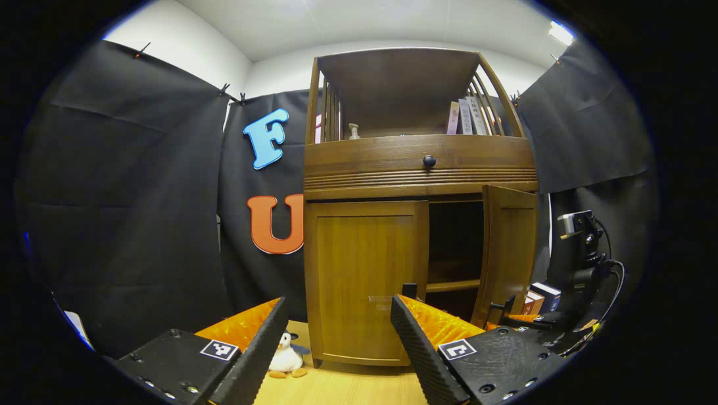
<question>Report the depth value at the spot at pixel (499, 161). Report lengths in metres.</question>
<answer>0.382m.</answer>
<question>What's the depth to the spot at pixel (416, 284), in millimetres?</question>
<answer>366mm.</answer>
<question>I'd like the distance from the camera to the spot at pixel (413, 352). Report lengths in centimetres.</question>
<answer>8.3cm.</answer>
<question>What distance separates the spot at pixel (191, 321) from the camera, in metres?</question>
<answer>0.546m.</answer>
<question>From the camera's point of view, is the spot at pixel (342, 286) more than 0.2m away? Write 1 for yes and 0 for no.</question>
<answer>1</answer>
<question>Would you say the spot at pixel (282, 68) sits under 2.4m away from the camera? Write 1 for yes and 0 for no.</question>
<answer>1</answer>
